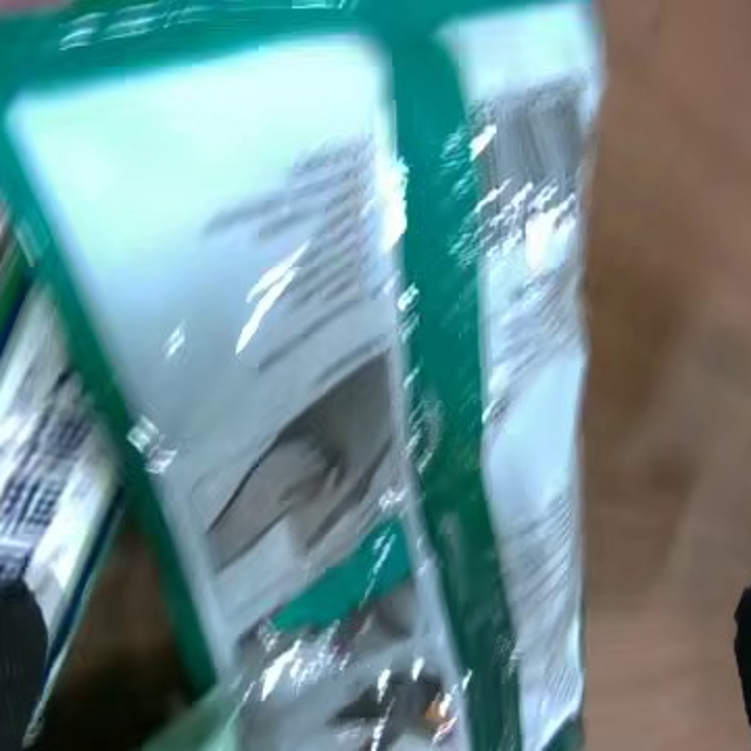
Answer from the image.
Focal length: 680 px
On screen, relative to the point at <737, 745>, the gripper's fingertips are higher.
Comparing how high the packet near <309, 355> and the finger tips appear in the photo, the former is higher.
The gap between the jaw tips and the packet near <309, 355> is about 52 mm.
